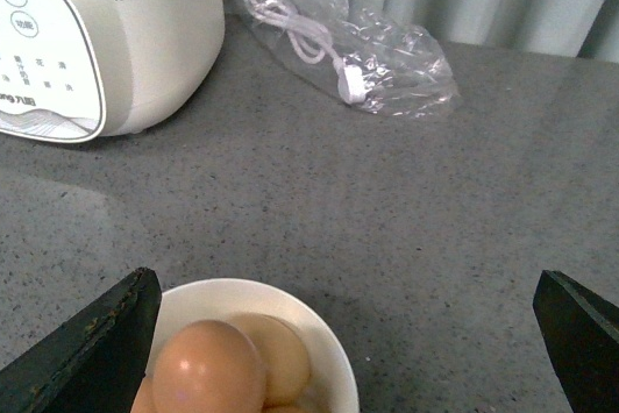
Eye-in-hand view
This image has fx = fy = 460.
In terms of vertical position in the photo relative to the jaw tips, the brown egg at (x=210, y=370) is further down.
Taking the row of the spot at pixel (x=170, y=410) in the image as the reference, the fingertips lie above it.
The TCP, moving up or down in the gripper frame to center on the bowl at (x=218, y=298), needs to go 98 mm down.
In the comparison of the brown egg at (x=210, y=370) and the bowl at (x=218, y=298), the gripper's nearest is the brown egg.
